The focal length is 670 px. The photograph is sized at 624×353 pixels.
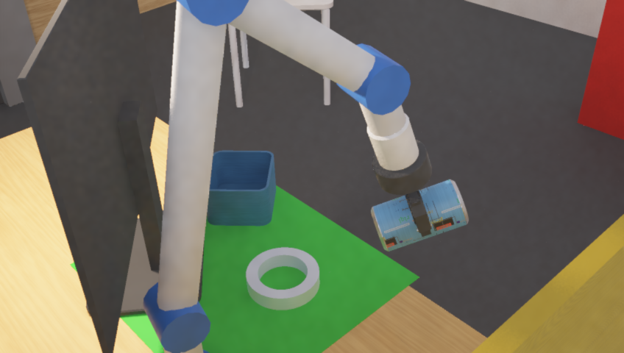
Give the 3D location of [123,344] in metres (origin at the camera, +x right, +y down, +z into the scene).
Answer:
(-0.265, 0.236, 0.940)

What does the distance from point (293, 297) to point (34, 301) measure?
0.393m

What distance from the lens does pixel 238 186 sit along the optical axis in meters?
1.233

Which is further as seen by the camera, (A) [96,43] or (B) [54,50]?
(A) [96,43]

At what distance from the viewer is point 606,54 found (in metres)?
2.508

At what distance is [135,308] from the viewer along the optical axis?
0.981 meters

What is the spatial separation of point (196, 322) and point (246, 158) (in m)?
0.478

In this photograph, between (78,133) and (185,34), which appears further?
(78,133)

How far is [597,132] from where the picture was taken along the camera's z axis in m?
2.665

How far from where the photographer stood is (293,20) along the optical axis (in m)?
0.650

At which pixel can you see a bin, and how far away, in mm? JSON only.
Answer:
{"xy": [241, 177], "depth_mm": 1231}

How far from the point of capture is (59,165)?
2.074 ft

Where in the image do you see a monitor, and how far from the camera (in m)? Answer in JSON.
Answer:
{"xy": [100, 151], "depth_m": 0.790}

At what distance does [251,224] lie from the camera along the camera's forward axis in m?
1.142

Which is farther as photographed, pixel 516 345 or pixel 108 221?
pixel 108 221

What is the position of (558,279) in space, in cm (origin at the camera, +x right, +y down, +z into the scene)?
(19.6, 8.2, 53.2)

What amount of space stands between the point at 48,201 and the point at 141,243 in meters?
0.239

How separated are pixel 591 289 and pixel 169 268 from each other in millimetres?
429

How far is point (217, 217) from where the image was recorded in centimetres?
113.7

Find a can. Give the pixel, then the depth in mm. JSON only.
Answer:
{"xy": [402, 223], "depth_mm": 903}
